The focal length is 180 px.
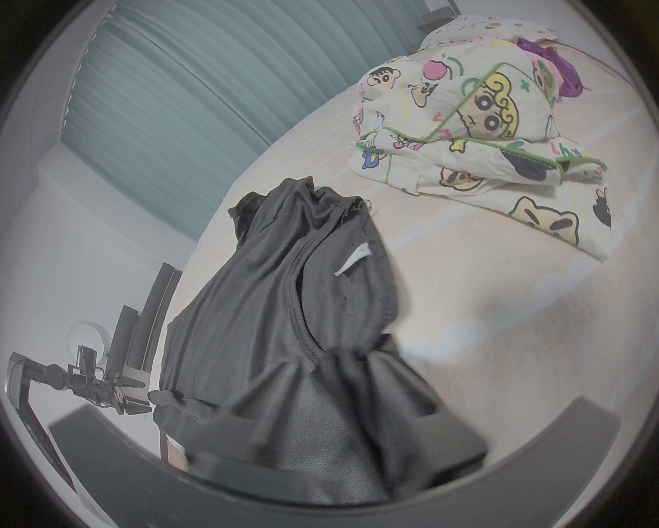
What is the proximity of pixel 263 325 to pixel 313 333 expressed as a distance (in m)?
0.056

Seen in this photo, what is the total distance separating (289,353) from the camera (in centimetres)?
13.0

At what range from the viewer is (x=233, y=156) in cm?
133.1

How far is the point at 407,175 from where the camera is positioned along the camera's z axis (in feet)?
0.438

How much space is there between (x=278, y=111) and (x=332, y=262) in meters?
1.545

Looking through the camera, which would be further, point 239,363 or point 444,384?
point 239,363

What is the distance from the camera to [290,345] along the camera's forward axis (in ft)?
0.440

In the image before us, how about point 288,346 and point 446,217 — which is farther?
point 288,346

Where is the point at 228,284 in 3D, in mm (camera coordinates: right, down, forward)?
(-154, 31, 252)

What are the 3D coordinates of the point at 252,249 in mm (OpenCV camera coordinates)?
(-115, -23, 253)

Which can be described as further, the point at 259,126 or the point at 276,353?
the point at 259,126

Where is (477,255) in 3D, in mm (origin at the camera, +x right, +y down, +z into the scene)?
(90, -6, 88)

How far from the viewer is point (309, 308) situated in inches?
5.74

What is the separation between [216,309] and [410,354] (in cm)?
27.5

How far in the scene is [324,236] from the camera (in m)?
0.176

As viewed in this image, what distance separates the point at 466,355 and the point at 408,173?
0.136 metres

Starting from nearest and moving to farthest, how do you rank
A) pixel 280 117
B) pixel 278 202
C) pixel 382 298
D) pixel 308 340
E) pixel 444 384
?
pixel 444 384 < pixel 382 298 < pixel 308 340 < pixel 278 202 < pixel 280 117

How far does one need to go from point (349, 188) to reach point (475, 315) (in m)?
0.179

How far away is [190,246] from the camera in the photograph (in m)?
2.046

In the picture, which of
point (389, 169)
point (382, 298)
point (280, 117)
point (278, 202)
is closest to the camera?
point (382, 298)

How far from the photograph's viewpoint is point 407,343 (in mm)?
92

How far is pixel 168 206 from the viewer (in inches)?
64.03

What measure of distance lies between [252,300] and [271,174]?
0.429 m
